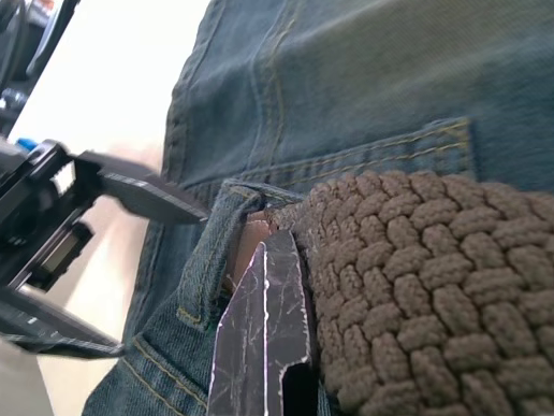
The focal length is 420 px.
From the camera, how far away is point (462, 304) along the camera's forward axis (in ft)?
0.204

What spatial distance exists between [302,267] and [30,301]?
124mm

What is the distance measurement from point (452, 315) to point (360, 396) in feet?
0.058

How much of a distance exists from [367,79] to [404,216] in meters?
0.110

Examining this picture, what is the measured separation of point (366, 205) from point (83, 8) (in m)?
0.582

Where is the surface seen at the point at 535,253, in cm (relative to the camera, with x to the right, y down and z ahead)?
(3.9, 0.7, 6.4)

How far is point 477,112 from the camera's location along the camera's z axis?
127 millimetres

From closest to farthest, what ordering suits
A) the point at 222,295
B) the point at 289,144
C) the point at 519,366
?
the point at 519,366 → the point at 222,295 → the point at 289,144

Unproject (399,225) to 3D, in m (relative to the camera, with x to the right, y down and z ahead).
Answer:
(0.021, 0.003, 0.071)

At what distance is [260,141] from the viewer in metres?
0.196

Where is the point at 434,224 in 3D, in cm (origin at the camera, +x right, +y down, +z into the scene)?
(2.6, 0.3, 6.9)

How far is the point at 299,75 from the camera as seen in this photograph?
0.634 ft

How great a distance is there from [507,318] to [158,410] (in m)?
0.123

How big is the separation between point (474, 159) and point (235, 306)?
0.288ft

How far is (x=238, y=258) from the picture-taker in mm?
131

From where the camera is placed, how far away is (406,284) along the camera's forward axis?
65 millimetres

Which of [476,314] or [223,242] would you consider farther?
[223,242]

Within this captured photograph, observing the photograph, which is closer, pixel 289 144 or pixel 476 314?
pixel 476 314

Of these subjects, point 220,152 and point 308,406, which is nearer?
point 308,406

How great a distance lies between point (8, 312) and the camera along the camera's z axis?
5.75 inches

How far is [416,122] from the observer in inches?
5.66

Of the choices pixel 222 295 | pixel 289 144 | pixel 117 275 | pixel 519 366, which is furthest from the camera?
pixel 117 275

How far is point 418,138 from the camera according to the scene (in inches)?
5.49
